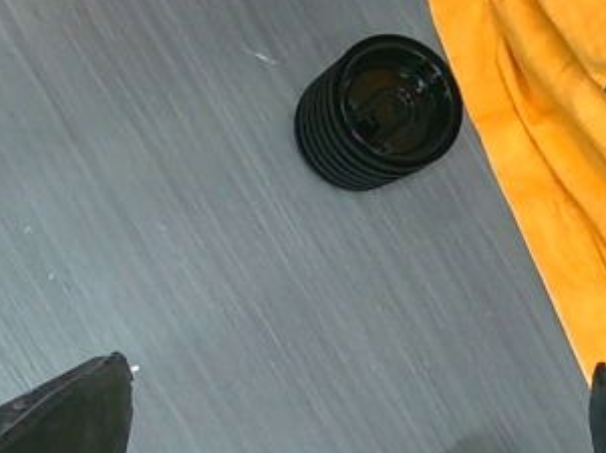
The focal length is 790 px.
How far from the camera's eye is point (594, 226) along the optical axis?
1.982ft

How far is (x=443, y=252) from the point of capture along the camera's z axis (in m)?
0.593

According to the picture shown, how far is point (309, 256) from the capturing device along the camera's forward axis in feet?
1.867

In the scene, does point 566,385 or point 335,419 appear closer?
point 335,419

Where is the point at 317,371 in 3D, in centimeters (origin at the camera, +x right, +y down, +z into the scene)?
(1.1, 10.3, 55.4)

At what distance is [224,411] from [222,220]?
132mm

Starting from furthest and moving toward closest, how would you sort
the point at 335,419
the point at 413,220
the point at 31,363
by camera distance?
the point at 413,220 → the point at 335,419 → the point at 31,363

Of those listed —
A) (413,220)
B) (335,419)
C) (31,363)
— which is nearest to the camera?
(31,363)

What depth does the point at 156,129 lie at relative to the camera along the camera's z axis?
562 millimetres

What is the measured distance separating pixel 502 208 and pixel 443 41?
0.457ft

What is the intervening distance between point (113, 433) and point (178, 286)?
0.408 meters

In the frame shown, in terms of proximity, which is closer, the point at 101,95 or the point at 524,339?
the point at 101,95

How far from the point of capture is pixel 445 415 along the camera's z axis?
56.8 cm

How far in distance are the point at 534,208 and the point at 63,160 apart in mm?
349

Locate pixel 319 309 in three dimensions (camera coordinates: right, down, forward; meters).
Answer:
(0.012, 0.059, 0.563)

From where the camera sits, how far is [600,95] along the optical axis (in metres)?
0.532

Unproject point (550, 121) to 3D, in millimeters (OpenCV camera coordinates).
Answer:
(192, -81, 603)

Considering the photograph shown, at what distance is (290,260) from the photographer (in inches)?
22.26

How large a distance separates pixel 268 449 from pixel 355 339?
0.099 m

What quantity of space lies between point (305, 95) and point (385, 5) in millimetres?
122

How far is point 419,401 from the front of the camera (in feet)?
1.858

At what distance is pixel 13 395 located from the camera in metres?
0.509

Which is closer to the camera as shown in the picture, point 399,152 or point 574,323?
point 399,152
